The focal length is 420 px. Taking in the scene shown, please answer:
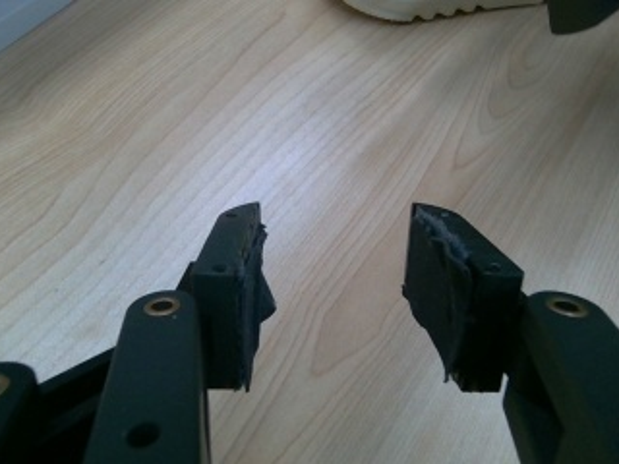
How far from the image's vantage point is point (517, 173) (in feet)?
0.749

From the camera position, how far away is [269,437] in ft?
0.510

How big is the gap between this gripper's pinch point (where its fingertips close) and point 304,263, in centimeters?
7.4

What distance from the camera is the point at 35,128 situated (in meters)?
0.183

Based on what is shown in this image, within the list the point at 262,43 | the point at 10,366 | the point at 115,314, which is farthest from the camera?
the point at 262,43

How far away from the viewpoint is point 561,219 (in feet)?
0.730

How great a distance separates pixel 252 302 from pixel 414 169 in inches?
5.95

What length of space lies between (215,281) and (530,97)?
24.8 centimetres

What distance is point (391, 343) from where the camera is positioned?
0.179 meters

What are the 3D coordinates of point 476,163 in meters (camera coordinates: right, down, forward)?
(0.088, -0.036, 0.225)

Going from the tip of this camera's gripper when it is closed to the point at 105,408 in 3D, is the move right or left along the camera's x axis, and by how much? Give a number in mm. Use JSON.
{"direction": "left", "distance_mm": 31}

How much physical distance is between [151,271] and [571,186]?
0.220m

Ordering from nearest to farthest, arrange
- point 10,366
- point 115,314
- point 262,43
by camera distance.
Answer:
point 10,366 < point 115,314 < point 262,43

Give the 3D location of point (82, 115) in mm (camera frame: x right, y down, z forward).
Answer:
(-105, -54, 190)

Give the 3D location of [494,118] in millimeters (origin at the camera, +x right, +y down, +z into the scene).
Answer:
(104, -64, 240)

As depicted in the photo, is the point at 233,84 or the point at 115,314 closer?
the point at 115,314

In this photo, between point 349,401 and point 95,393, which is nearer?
point 95,393

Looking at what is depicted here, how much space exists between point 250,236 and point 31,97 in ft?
0.535

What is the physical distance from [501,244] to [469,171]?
42 mm

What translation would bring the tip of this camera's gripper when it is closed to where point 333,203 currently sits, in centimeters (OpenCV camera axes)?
(0.5, -1.5, 8.7)

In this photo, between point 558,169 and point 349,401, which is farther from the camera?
point 558,169

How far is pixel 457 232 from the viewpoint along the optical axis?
89 mm

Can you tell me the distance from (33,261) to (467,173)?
0.205 metres

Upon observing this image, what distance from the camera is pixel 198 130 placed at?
0.653 ft

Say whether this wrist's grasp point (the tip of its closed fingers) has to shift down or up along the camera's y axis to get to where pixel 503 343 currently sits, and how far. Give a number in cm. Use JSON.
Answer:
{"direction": "down", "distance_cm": 1.9}

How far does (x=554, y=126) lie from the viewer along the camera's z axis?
0.247 meters

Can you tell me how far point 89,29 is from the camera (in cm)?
20.9
